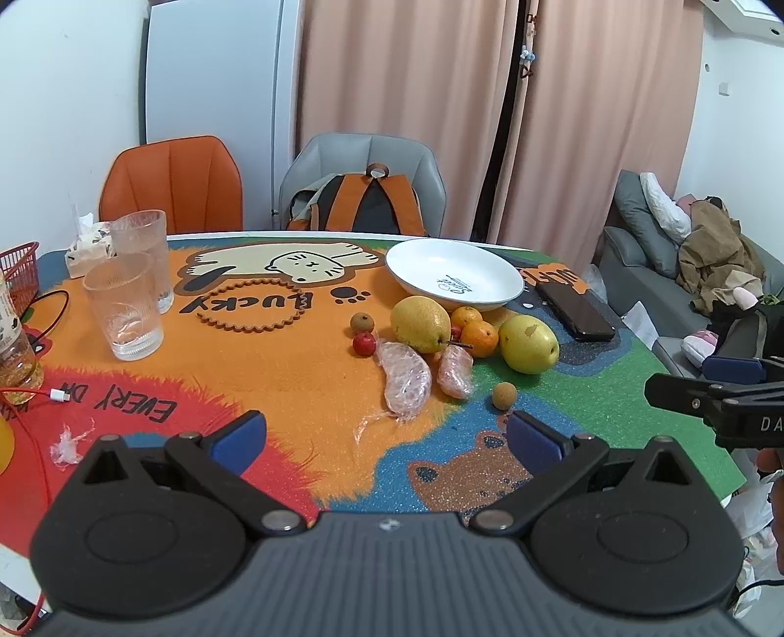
* **estimated depth of the black phone located at (573, 308):** 20.6 inches
* **camera depth of the white plate located at (455, 273):** 22.8 inches
* **breadth of the pear located at (420, 321):** 2.8 inches
* **the pear located at (420, 321) distance from viewpoint:** 14.7 inches
